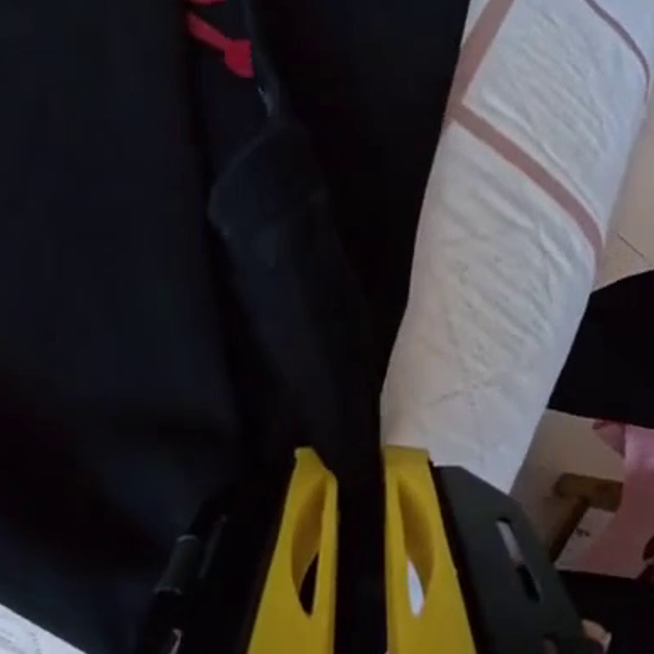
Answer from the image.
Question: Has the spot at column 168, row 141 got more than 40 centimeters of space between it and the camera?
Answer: No

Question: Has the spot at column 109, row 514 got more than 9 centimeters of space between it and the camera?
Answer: Yes

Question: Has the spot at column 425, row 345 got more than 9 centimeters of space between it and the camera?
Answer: Yes

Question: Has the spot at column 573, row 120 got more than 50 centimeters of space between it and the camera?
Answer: No

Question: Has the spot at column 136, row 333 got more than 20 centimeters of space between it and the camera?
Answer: No

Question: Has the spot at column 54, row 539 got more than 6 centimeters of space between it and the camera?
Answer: Yes

